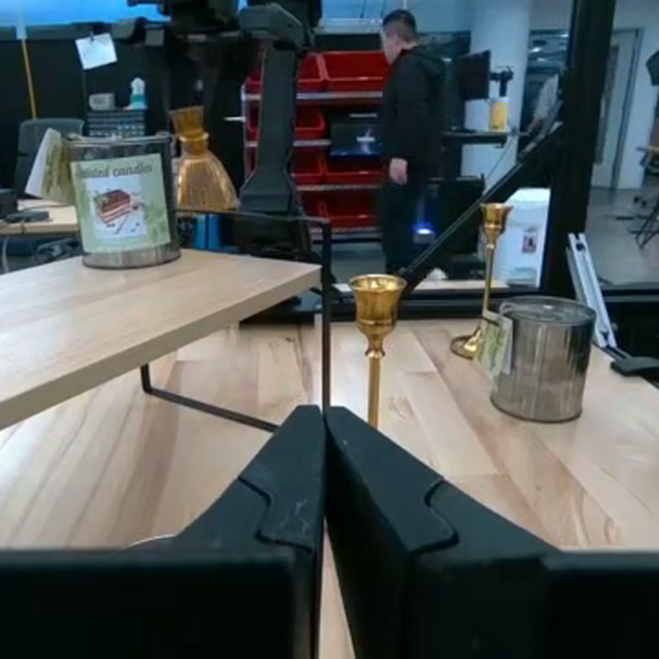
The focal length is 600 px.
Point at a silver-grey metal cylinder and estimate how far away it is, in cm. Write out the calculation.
Pixel: (540, 381)
Edges: (506, 355), (588, 364)
Span in pixels = sqrt((588 - 506)^2 + (364 - 355)^2) = 82 px
True span: about 6.7 cm
Distance from the camera = focal length * true span / span in pixels = 600 * 6.7 / 82 = 49.0 cm
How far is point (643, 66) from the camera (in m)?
3.774
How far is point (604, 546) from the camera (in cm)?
35.5
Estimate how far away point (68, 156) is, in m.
0.433
